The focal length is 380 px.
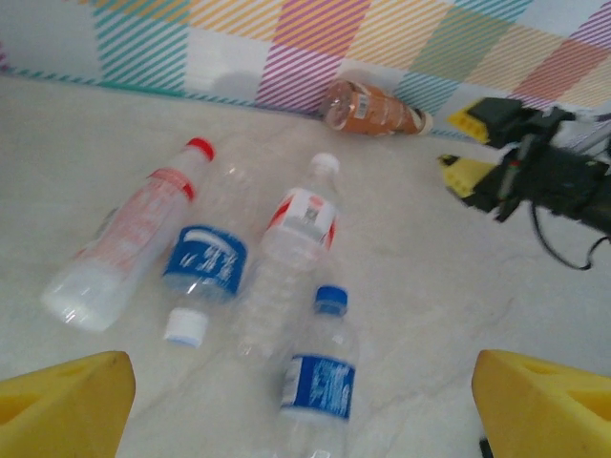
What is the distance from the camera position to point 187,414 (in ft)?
0.977

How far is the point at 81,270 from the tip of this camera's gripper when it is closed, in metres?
0.229

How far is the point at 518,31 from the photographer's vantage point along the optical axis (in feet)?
1.426

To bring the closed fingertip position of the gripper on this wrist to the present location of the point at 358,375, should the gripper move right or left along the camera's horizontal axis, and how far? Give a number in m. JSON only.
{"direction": "right", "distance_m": 0.055}

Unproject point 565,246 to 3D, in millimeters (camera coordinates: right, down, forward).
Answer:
(386, 24, 539)

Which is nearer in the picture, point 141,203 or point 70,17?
point 141,203

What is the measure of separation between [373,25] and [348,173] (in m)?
0.165

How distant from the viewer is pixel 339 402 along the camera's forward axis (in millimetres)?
284

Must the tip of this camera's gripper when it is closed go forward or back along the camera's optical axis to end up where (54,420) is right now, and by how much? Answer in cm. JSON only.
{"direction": "back", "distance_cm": 2.7}

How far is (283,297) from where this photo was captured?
0.340 metres

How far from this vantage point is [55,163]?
0.352 m

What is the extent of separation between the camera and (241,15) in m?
0.375

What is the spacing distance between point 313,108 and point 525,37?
0.267 meters

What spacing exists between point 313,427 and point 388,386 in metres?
0.093

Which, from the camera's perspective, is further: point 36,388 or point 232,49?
point 232,49

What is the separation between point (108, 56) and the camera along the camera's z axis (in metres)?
0.394

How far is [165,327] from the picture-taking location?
1.050 ft

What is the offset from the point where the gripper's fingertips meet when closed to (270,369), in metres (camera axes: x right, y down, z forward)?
(-0.027, 0.089, 0.241)

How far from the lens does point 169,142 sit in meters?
0.402

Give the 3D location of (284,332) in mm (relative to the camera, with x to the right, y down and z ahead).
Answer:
(-15, 95, 349)

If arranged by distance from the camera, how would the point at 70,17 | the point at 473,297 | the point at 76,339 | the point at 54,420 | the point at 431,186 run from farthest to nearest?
1. the point at 431,186
2. the point at 473,297
3. the point at 70,17
4. the point at 76,339
5. the point at 54,420

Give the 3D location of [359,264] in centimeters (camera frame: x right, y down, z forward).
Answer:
(6.5, 3.8, 41.2)

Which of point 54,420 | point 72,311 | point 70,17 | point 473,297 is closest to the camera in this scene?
point 54,420

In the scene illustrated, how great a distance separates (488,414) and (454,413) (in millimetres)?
336

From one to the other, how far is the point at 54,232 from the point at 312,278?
0.766 ft

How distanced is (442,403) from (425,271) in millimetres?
141

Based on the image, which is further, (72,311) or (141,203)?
(141,203)
